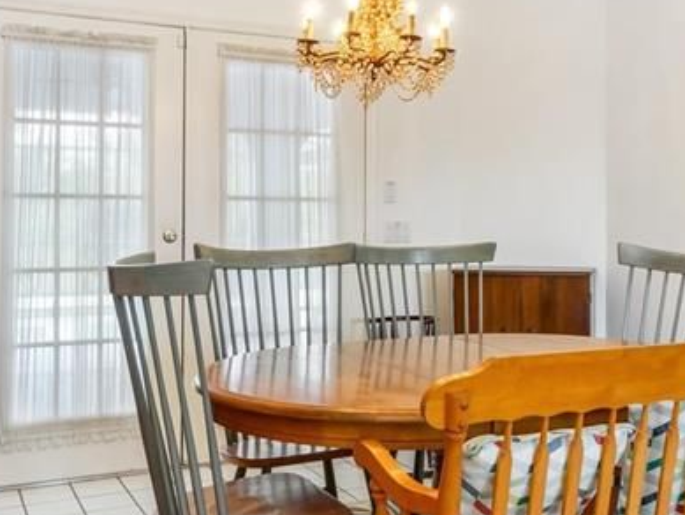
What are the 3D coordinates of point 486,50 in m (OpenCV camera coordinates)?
(0.85, -1.22, 5.02)

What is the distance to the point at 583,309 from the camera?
459cm

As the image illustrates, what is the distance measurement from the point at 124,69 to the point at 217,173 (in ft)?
2.20

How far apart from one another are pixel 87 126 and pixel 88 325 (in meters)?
0.94

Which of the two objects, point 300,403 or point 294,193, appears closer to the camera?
point 300,403

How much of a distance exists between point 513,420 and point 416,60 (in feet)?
6.16

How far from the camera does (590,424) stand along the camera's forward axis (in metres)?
1.80

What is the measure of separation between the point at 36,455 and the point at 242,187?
1591mm

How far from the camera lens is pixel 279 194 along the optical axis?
463 centimetres

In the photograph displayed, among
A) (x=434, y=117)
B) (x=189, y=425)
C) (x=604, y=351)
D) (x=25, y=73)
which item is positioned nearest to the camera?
(x=604, y=351)

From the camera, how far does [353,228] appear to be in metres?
4.84

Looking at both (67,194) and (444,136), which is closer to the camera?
(67,194)

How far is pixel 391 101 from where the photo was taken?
4902 millimetres

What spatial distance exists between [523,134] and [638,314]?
1.21 m

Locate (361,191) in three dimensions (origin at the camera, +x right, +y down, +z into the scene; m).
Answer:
(0.11, -0.37, 4.85)

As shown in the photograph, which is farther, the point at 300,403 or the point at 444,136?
the point at 444,136

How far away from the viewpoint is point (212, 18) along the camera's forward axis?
4421 millimetres

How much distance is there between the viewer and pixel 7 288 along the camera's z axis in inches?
161

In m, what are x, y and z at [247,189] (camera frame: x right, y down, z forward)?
(-0.48, -0.36, 4.55)

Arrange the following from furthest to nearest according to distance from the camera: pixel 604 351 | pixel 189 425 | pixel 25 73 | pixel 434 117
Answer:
pixel 434 117
pixel 25 73
pixel 189 425
pixel 604 351

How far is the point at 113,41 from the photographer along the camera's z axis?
13.8 feet

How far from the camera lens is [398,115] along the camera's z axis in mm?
4938

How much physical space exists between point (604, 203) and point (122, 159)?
258 cm
